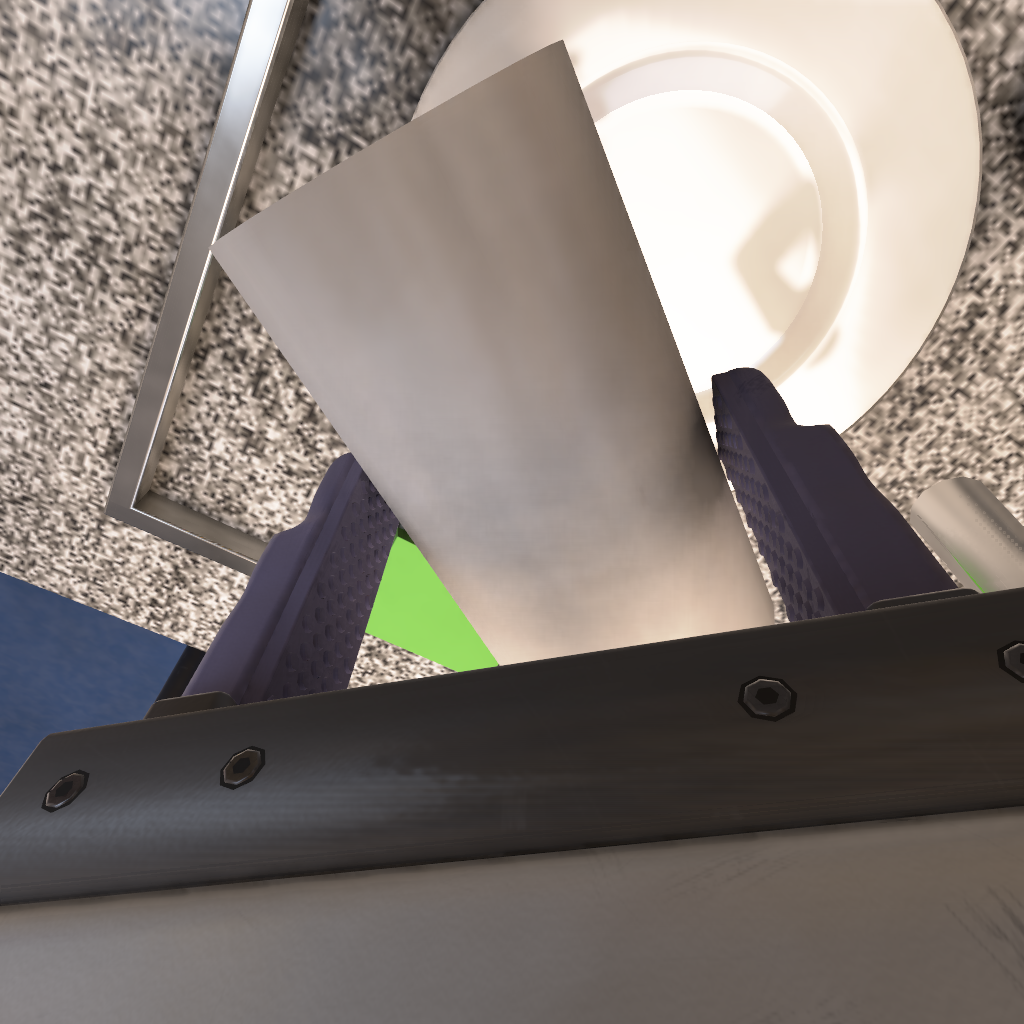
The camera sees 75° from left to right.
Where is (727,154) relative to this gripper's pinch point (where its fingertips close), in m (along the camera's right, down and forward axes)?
(0.079, -0.129, 0.114)

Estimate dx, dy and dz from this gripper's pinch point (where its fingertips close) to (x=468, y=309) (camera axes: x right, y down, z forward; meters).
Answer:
(-0.014, -0.016, -0.055)

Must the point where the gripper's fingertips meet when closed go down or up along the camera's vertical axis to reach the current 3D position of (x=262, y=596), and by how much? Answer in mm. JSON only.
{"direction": "down", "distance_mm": 28}

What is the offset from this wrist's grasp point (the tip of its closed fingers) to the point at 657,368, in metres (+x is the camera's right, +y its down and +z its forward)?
(0.019, -0.012, -0.033)

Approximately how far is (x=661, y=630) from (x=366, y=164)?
0.313 feet

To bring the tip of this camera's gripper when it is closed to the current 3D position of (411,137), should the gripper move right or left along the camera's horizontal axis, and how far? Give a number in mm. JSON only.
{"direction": "left", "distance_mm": 20}

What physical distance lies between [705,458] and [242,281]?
0.09 metres

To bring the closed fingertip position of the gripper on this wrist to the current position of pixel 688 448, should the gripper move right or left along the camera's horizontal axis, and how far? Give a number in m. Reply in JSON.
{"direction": "right", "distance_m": 0.027}

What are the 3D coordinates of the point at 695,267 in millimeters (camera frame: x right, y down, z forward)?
(80, -107, 291)

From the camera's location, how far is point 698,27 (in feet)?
0.78

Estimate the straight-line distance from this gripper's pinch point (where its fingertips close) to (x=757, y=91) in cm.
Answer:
19.5

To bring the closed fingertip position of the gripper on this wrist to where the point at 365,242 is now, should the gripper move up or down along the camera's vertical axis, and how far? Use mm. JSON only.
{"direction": "up", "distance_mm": 23}

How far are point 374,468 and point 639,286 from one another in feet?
0.19

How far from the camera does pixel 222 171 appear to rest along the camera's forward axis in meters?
0.26

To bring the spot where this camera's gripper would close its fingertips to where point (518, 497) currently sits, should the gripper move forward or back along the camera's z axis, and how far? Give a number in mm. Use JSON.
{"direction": "back", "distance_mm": 39}

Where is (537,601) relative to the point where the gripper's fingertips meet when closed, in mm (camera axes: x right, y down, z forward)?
(-2, 31, -26)

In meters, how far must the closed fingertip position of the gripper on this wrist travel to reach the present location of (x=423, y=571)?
0.23

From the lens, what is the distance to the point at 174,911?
5.4cm

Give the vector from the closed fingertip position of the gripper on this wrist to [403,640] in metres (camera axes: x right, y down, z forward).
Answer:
(-0.070, 0.089, 0.233)

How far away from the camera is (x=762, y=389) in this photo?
128 mm
